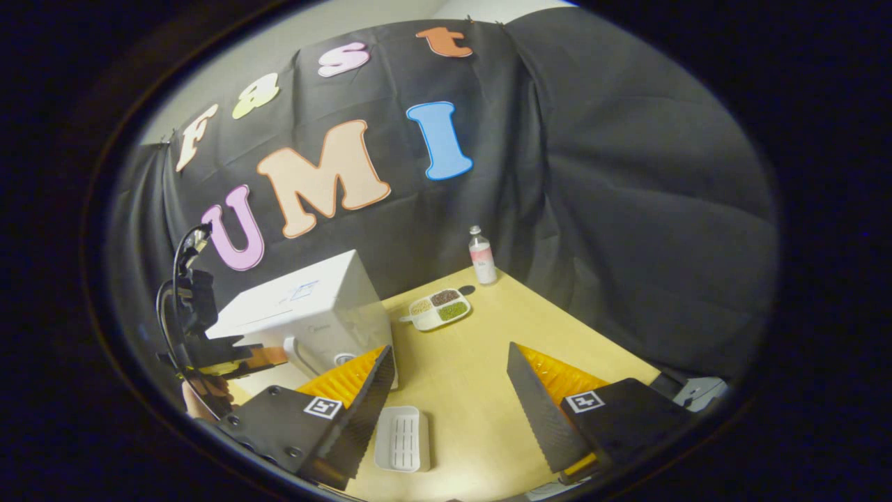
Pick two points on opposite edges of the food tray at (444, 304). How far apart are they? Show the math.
True size ≈ 17.8 cm
Opposite edges: (404, 321), (466, 299)
Size in the image = √((466 - 404)² + (321 - 299)²) = 66 px
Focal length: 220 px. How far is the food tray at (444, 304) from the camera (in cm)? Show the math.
Distance = focal length × true size / size in the image = 220 × 17.8 / 66 = 59.3 cm
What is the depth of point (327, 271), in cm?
40.1
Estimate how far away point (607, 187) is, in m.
0.527
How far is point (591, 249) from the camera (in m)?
0.673
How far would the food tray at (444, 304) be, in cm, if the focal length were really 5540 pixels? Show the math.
Distance = focal length × true size / size in the image = 5540 × 17.8 / 66 = 1494.1 cm
